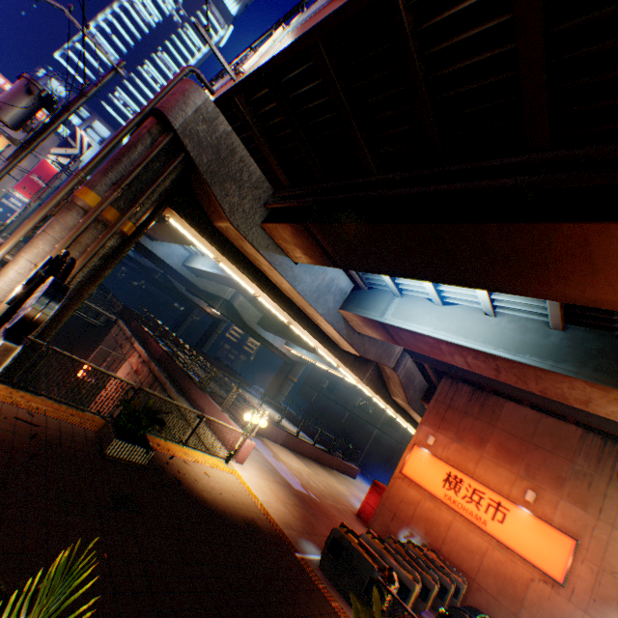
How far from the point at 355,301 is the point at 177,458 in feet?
29.4

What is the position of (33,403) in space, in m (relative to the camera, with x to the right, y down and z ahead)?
(-6.46, 2.21, 7.25)

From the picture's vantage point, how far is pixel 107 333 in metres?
30.0

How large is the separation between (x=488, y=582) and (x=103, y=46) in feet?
268

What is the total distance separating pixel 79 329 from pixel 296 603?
135 feet

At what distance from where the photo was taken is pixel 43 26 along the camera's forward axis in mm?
48688

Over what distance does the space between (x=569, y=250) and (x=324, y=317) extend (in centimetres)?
959

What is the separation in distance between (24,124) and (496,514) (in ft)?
73.7

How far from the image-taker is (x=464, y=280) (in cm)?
700

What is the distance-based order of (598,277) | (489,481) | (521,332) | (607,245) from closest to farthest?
1. (607,245)
2. (598,277)
3. (521,332)
4. (489,481)

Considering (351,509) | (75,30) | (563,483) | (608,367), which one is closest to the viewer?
(608,367)

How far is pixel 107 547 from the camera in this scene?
15.9 feet

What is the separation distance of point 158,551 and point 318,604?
3.93m

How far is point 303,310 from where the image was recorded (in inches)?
572

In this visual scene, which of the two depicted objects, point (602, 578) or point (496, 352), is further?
point (602, 578)

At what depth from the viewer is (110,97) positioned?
182 ft

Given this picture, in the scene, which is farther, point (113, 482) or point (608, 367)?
point (608, 367)

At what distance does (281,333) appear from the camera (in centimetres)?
3372

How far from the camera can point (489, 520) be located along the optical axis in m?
12.9

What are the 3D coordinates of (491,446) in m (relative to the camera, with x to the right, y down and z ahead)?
(8.50, 6.43, 14.44)

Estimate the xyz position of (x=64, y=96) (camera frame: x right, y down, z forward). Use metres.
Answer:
(-41.00, -35.66, 51.75)

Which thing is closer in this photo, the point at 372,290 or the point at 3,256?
the point at 3,256

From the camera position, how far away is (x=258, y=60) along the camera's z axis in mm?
7719
